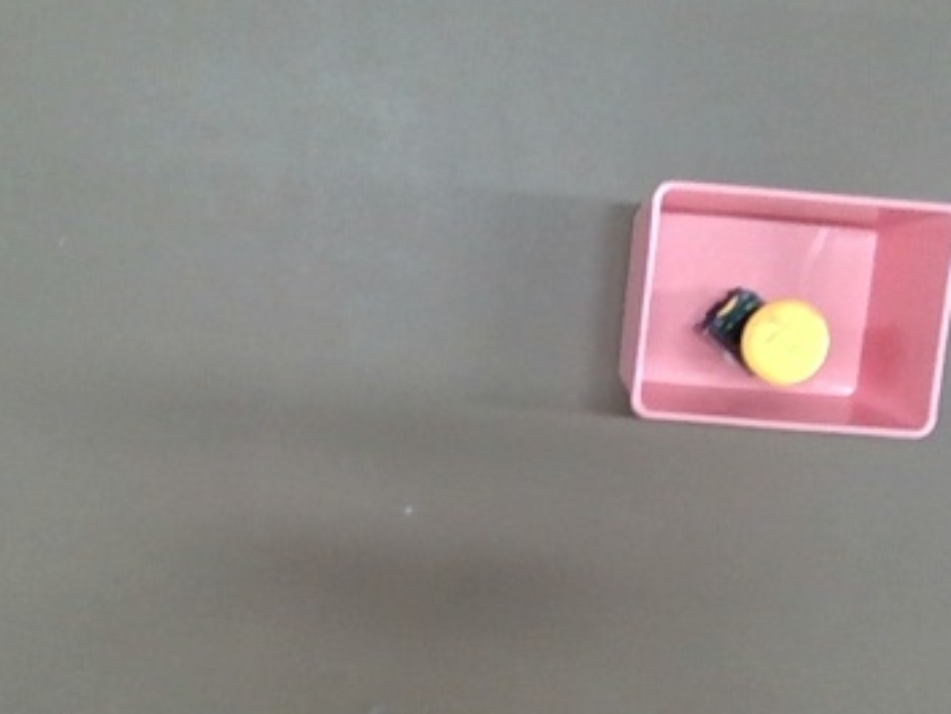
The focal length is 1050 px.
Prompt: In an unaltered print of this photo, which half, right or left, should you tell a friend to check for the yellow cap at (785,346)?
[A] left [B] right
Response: [B] right

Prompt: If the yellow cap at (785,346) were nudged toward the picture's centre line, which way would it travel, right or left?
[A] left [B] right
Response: [A] left

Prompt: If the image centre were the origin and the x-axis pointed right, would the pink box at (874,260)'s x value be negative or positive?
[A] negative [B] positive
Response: [B] positive

